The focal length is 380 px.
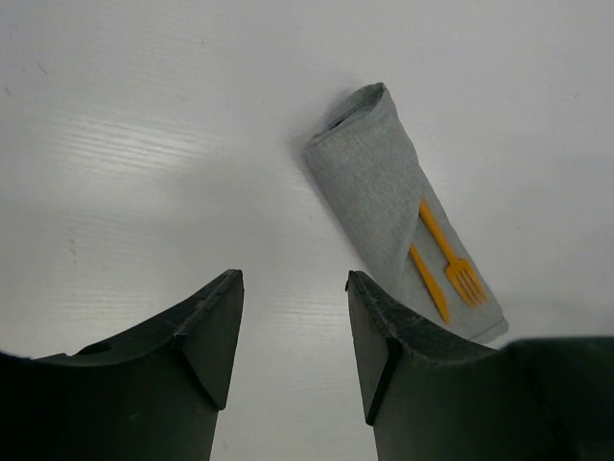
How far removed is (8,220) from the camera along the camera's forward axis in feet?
0.841

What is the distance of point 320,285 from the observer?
329mm

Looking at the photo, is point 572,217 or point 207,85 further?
point 572,217

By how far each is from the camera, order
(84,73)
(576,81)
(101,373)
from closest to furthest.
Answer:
(101,373), (84,73), (576,81)

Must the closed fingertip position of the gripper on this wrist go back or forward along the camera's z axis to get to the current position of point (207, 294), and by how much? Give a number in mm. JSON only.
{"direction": "back", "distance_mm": 35}

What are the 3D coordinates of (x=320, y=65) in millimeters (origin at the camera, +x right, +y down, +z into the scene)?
(9, -136, 298)

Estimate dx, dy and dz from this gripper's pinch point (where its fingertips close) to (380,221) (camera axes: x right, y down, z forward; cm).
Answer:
(6.3, -2.8, 15.5)

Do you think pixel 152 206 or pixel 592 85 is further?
pixel 592 85

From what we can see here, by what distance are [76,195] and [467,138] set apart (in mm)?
329

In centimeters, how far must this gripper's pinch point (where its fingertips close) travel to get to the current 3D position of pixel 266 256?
16.4

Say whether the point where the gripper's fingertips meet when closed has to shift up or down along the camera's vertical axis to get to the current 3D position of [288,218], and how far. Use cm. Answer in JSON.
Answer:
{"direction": "up", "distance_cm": 3.1}

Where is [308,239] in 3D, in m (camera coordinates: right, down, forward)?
(-0.001, 0.003, 0.319)

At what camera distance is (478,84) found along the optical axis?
1.117ft

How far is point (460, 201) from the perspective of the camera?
0.355 meters

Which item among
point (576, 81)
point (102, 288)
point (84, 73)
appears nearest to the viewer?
point (84, 73)

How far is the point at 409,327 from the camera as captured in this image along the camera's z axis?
0.087 meters

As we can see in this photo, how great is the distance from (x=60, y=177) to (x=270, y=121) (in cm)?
15.5

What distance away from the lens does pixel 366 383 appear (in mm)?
105

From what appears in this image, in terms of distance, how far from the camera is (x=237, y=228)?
0.987 feet

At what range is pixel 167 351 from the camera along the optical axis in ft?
0.241

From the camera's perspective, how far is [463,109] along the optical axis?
340 millimetres

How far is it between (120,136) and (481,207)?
320mm

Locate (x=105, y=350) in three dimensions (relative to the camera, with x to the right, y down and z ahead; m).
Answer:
(-0.041, 0.023, 0.074)

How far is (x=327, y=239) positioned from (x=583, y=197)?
0.291 metres

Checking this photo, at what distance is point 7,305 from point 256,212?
0.190 metres

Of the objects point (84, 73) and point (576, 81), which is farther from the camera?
point (576, 81)

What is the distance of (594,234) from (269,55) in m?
0.391
